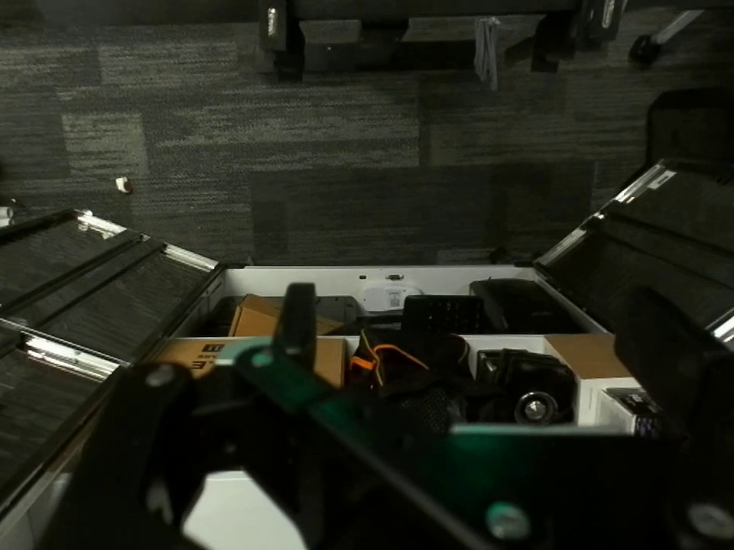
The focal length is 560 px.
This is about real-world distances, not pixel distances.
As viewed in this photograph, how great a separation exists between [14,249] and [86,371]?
0.416 m

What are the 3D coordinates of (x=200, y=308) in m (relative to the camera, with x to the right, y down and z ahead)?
(-0.387, 0.078, 1.302)

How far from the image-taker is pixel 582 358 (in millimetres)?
994

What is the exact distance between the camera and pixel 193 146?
1.648 metres

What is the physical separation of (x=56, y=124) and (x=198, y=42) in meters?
0.480

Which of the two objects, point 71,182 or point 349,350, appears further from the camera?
point 71,182

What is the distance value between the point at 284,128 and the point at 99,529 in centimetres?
165.0

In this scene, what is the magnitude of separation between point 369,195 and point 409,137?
208 mm

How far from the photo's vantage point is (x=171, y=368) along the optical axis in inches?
4.28

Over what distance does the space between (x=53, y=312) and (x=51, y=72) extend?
979 millimetres

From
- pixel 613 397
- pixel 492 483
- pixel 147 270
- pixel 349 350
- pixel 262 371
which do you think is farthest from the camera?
pixel 147 270

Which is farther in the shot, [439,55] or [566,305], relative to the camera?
[439,55]

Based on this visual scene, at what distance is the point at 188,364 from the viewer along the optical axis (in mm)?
1024

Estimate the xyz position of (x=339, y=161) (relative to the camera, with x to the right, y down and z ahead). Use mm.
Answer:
(-81, -337, 1665)

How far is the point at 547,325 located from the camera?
119.8 centimetres

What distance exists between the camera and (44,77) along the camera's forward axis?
5.257 ft

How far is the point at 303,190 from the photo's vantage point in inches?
66.19

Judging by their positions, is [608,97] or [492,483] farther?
[608,97]

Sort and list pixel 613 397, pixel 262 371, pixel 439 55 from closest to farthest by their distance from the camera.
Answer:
pixel 262 371
pixel 613 397
pixel 439 55

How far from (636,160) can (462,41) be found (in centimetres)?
62.5

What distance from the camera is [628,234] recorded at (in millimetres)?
1356

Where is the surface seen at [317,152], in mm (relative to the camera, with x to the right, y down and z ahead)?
(-146, -363, 1658)

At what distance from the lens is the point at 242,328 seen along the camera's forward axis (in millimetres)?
1247
